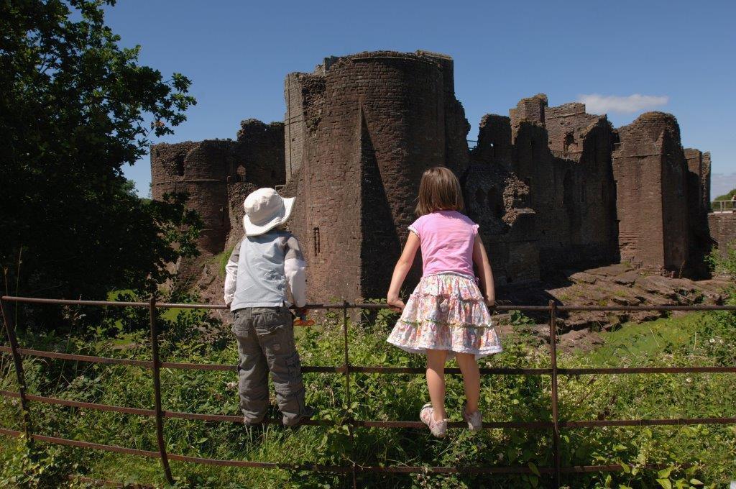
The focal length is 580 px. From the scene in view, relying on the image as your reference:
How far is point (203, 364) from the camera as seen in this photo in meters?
3.95

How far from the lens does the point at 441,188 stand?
386 cm

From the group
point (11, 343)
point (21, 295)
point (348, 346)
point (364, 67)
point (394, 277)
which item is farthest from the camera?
point (364, 67)

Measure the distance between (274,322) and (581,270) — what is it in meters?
25.5

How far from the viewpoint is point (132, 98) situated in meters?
12.1

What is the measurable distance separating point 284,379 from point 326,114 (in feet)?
39.4

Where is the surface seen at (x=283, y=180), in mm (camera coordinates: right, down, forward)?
(-4516, -3440, 30859)

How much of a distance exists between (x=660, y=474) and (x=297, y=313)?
2687 millimetres

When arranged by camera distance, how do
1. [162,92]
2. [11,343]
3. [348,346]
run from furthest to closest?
[162,92]
[348,346]
[11,343]

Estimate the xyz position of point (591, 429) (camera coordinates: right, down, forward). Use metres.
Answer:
(1.64, 1.36, 4.24)

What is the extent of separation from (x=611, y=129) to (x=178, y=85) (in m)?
25.1

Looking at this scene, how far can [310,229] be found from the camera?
15867 millimetres

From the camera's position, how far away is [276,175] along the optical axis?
3034cm

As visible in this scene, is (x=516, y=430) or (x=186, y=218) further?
(x=186, y=218)

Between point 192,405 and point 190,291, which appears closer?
point 192,405

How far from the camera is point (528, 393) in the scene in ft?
14.7

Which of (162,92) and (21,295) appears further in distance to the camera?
(162,92)

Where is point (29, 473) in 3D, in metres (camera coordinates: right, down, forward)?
(-2.52, 1.70, 4.30)

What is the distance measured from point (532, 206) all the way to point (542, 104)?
23.8 ft

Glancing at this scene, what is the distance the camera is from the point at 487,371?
12.6ft

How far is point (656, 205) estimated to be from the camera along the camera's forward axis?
2539 cm

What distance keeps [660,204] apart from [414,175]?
15.7 meters

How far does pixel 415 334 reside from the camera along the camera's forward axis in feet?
12.2
